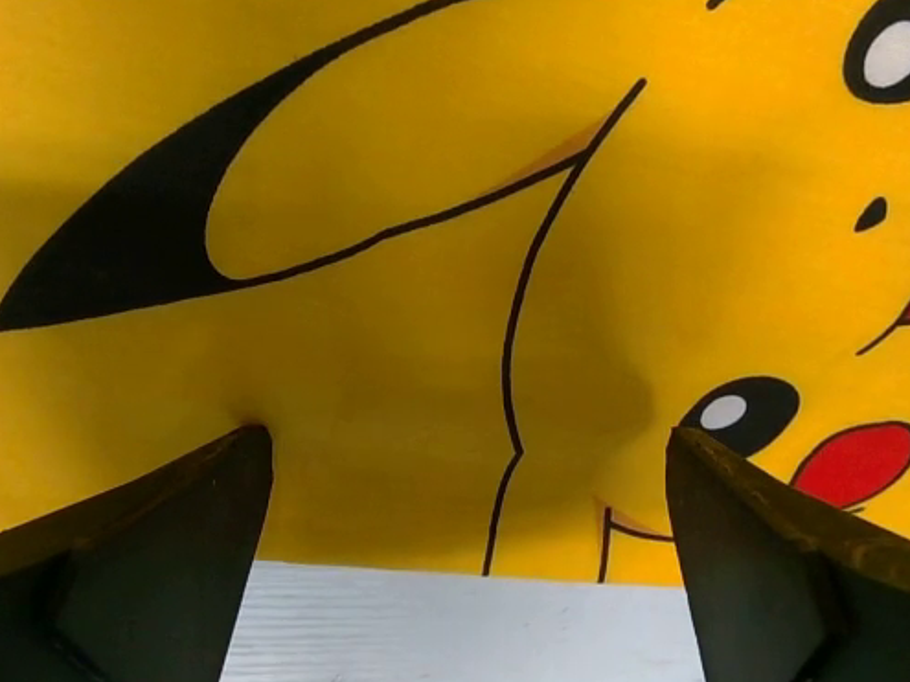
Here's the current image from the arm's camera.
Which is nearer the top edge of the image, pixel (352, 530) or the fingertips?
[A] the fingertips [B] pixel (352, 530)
[A]
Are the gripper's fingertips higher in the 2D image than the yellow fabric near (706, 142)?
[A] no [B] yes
[A]
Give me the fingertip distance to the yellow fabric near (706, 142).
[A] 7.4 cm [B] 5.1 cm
[A]
